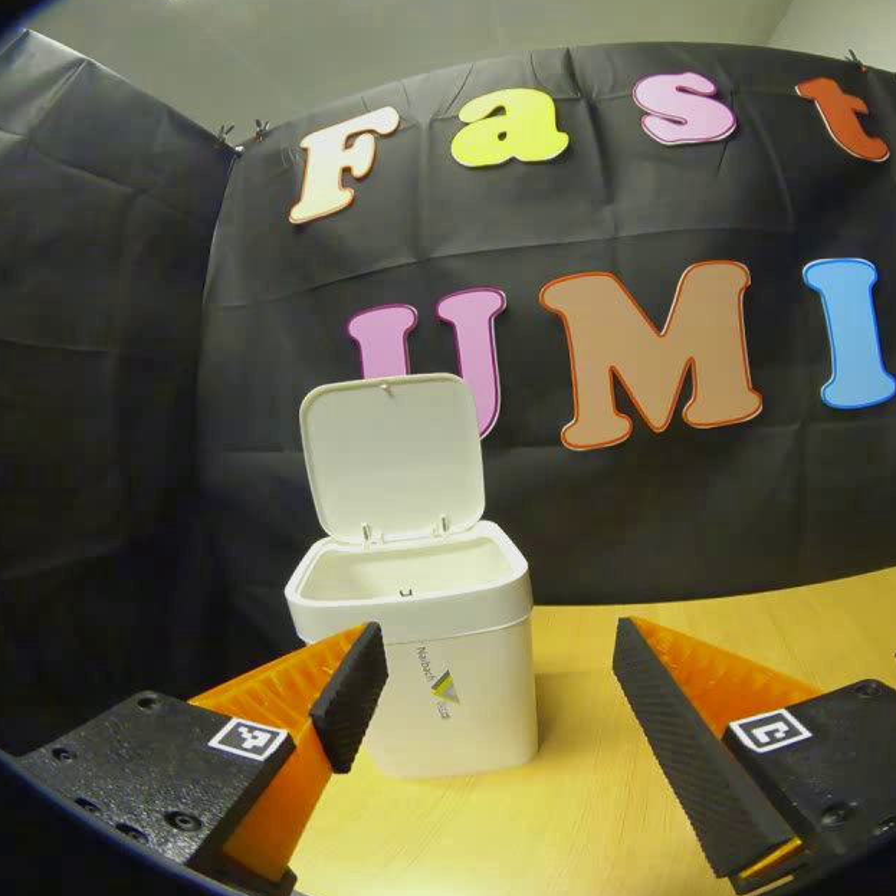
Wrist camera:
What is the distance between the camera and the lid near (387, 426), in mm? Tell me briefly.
455mm or so.
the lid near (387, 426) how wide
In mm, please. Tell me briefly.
Looks like 185mm.
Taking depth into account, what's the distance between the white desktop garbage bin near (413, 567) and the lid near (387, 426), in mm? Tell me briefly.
About 181mm.
